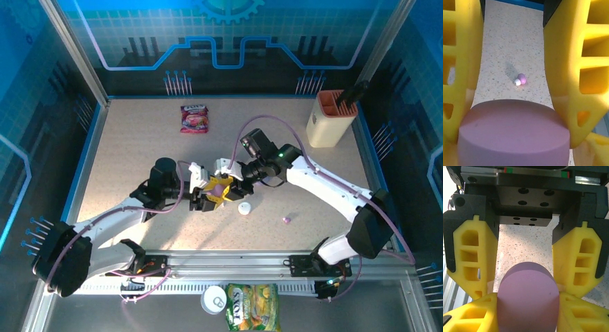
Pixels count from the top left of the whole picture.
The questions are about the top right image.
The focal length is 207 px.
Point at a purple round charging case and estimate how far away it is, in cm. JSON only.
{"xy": [512, 146], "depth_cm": 6.1}
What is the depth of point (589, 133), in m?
0.075
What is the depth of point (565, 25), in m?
0.072
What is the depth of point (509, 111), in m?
0.082
